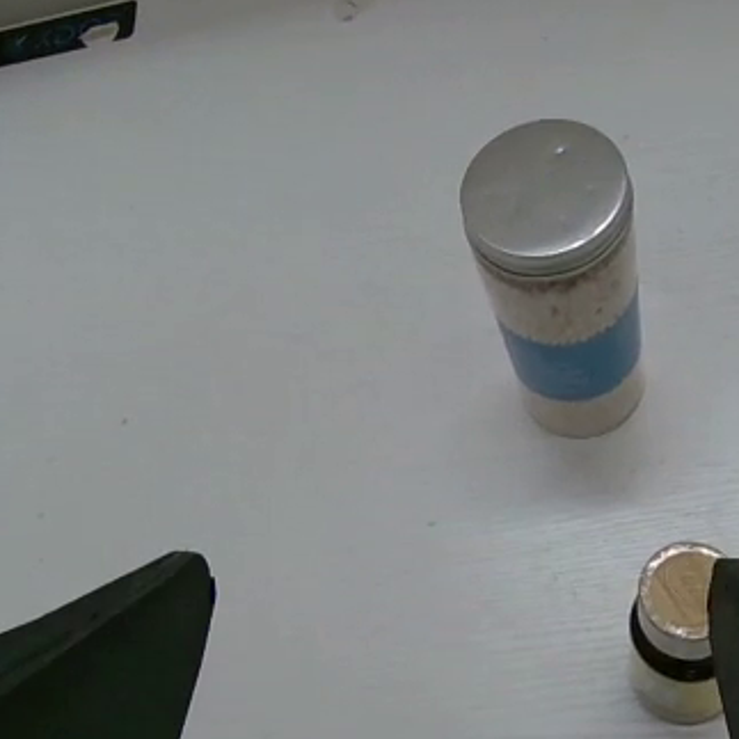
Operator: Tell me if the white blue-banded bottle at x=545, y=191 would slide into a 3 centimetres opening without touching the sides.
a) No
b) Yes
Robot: a
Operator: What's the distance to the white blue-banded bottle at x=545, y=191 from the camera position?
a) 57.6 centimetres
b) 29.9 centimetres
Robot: b
